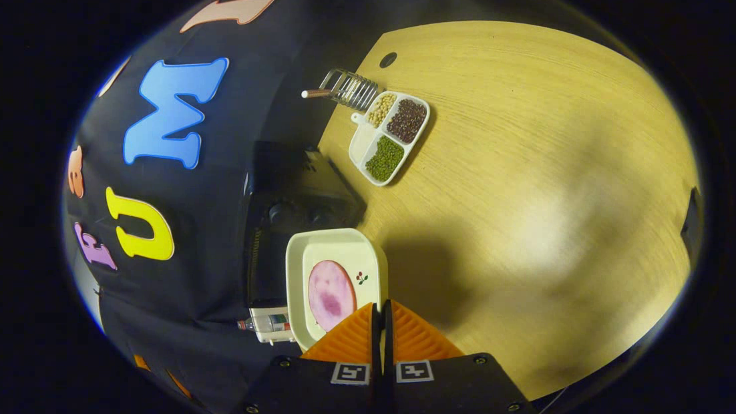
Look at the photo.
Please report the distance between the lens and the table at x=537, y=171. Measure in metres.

Around 0.147 metres.

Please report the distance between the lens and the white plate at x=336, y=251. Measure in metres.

Around 0.197 metres.

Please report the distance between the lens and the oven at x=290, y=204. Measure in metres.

Around 0.281 metres.

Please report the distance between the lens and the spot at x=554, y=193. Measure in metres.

Around 0.132 metres.

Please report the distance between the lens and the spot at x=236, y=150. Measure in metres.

Around 0.477 metres.

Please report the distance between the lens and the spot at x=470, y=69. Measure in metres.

Around 0.203 metres.

